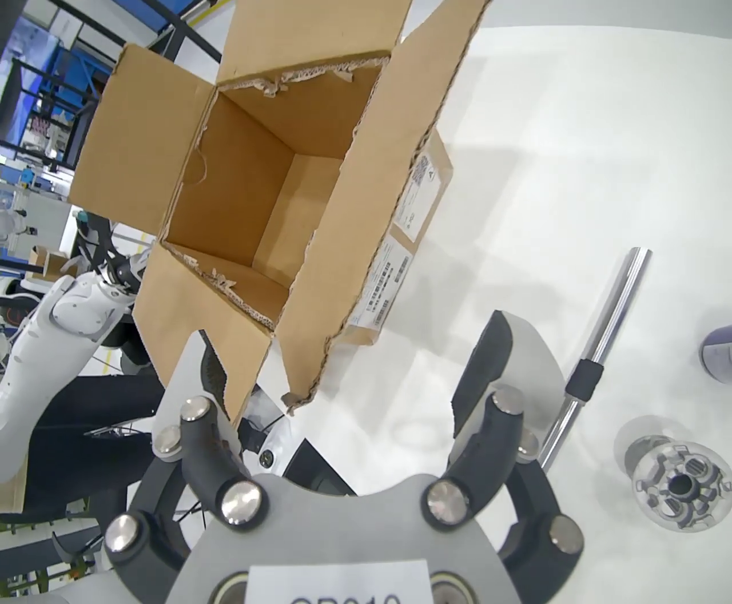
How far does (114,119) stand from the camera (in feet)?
1.07

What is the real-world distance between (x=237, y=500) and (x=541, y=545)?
0.224 feet

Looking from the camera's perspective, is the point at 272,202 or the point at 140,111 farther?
the point at 272,202

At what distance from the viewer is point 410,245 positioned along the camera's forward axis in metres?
0.31

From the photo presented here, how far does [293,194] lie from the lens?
1.519 feet

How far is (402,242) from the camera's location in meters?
0.29

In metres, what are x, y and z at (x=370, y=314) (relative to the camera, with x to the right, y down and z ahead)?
(0.014, 0.019, 0.307)

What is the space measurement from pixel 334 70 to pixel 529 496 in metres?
0.30

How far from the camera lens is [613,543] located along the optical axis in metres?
0.19

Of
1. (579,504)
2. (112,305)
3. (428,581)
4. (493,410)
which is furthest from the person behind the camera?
(112,305)

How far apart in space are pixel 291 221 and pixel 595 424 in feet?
1.48

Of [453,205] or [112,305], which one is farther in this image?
[112,305]

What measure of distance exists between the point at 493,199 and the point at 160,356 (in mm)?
401

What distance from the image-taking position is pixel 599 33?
0.24 m

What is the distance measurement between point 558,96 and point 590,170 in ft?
0.30

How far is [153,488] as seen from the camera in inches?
2.78

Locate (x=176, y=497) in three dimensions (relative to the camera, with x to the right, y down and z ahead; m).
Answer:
(-0.049, 0.054, 0.073)

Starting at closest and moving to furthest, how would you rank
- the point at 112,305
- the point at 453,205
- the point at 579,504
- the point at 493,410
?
the point at 493,410 < the point at 579,504 < the point at 453,205 < the point at 112,305

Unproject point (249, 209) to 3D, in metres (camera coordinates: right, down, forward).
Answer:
(-0.182, -0.149, 0.459)

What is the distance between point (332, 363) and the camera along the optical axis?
1.227 feet

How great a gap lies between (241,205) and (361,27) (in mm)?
319

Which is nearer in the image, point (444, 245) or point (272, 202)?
point (444, 245)

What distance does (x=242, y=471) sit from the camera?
66mm
